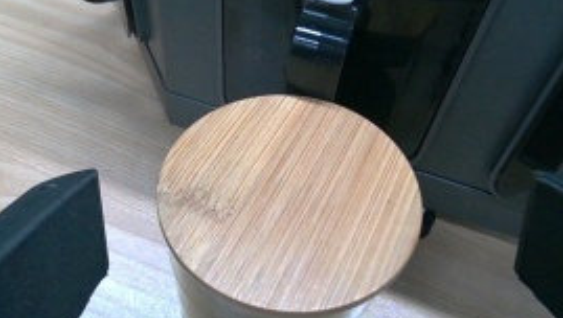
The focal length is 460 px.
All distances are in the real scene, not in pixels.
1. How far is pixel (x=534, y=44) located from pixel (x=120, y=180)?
about 0.178 m
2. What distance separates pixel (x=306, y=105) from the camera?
about 0.136 m
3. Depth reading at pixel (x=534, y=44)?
about 0.133 m
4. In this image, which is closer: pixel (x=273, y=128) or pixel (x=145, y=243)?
pixel (x=273, y=128)
